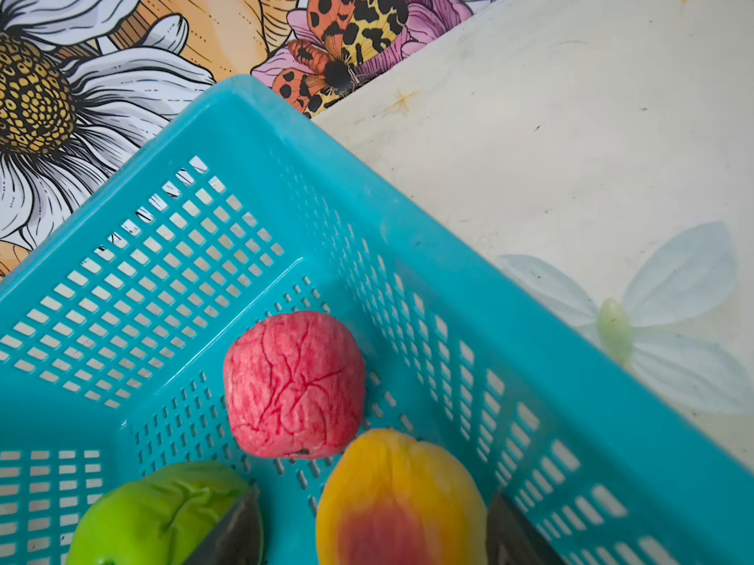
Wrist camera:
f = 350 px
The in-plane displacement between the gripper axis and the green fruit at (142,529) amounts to 3.6 inches to the left and 1.7 inches down.
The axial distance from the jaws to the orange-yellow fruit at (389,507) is 0.2 inches.
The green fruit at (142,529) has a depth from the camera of 5.3 inches.
